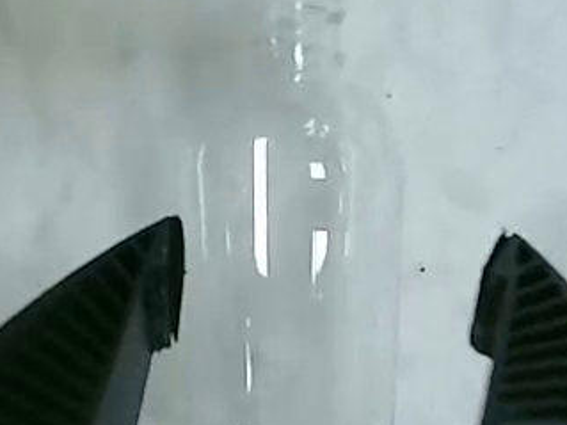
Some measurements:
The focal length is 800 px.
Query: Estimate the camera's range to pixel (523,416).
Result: 9.4 centimetres.
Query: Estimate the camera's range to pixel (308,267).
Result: 18.3 centimetres.
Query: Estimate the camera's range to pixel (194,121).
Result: 17.1 centimetres.
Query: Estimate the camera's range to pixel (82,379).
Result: 10.0 centimetres.
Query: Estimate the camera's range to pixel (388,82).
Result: 17.1 centimetres.
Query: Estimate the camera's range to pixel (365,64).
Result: 16.9 centimetres.
